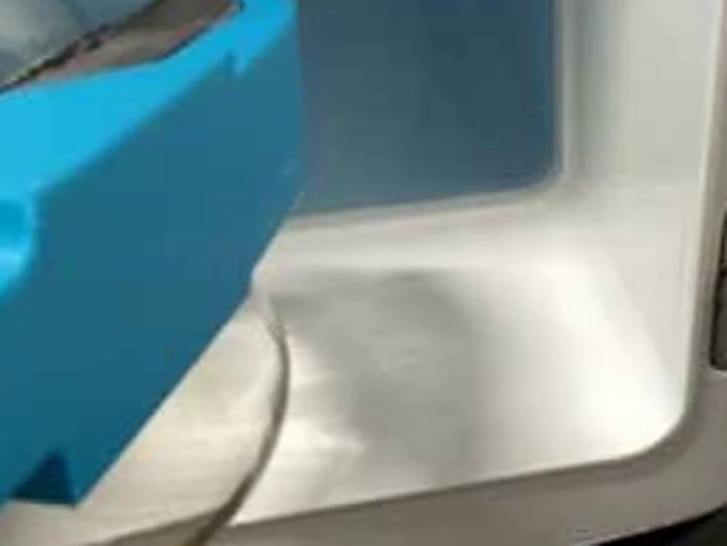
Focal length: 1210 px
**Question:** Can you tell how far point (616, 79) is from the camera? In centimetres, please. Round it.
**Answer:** 22 centimetres

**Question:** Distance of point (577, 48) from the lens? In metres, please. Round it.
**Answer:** 0.24 metres

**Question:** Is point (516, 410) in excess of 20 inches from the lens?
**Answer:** no

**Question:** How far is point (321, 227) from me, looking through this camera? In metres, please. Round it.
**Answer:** 0.27 metres

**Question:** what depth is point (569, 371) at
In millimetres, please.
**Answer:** 228 millimetres

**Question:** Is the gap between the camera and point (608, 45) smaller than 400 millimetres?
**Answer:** yes

